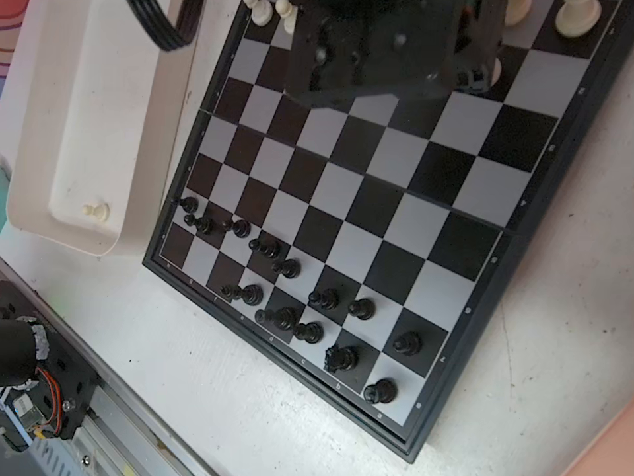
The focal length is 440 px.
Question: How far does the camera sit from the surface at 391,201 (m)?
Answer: Around 0.27 metres.

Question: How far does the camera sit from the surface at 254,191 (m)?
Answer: Around 0.31 metres.

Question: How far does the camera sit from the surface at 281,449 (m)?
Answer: Around 0.29 metres.

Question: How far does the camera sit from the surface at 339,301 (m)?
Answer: Around 0.27 metres.

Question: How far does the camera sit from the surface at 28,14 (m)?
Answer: Around 0.54 metres.

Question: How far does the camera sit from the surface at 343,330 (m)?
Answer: Around 0.27 metres.

